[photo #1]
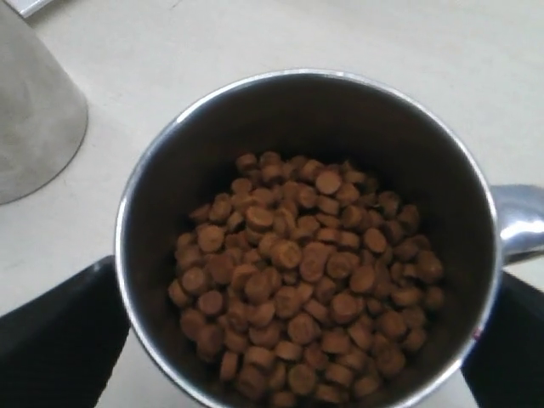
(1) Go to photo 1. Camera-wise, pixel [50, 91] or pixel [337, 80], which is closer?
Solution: pixel [337, 80]
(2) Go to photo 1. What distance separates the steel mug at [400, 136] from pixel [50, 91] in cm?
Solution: 14.4
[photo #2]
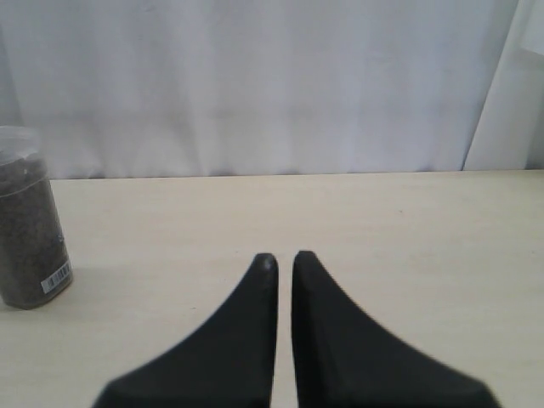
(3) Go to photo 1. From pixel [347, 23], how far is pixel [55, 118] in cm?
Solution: 15.0
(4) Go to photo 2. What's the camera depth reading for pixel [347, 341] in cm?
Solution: 7.0
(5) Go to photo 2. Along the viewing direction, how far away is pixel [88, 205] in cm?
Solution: 63.3
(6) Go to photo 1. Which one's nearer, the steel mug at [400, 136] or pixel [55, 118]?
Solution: steel mug at [400, 136]
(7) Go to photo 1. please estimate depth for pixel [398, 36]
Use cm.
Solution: 21.6
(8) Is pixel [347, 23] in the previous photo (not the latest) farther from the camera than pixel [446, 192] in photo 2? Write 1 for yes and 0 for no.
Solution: 0
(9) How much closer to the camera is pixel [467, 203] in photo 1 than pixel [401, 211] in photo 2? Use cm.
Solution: 50.6
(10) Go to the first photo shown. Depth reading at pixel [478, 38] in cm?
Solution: 21.2
